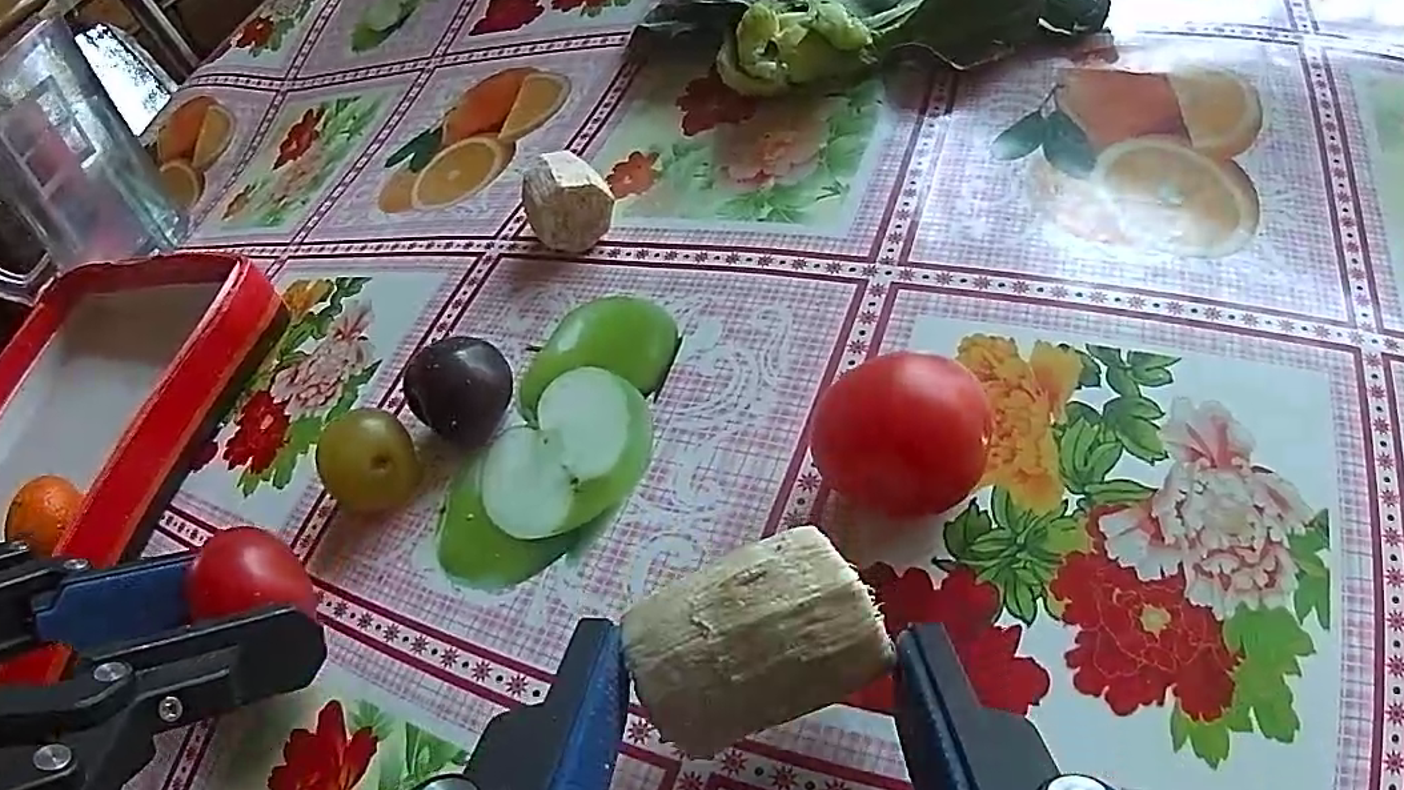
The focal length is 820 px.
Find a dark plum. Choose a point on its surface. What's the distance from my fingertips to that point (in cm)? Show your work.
Where the fingertips would meet: at (760, 656), depth ≈ 12.9 cm
Dark plum: at (460, 388), depth ≈ 18.7 cm
Ahead = object depth - fingertip depth = 18.7 - 12.9 = 5.8 cm
Right of the fingertips ≈ -7.1 cm
Down from the fingertips ≈ -4.7 cm
Total distance = √(ahead² + right² + down²) = √(5.8² + (-7.1)² + (-4.7)²) = 10.3 cm
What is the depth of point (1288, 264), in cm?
17.1
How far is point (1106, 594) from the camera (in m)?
0.14
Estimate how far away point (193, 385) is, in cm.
21.7
